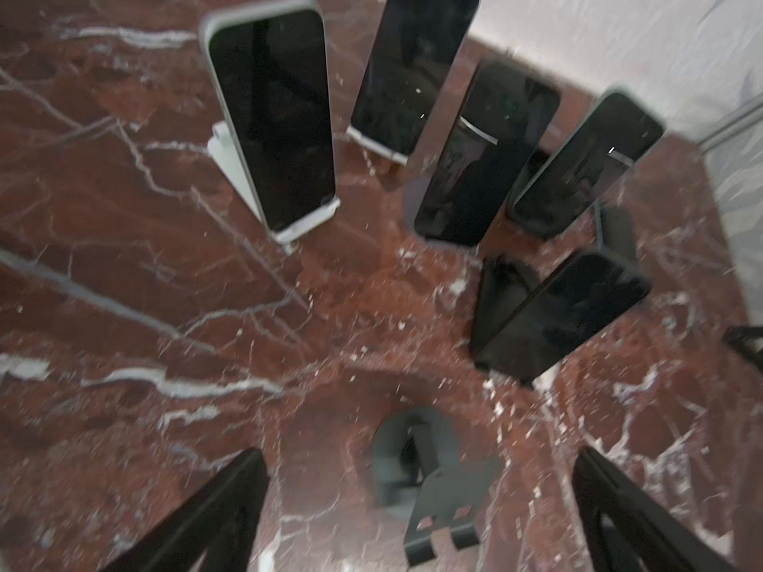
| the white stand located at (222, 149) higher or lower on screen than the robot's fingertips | Higher |
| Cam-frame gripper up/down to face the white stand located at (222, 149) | Up |
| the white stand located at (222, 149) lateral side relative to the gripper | Left |
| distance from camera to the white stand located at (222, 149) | 11.2 inches |
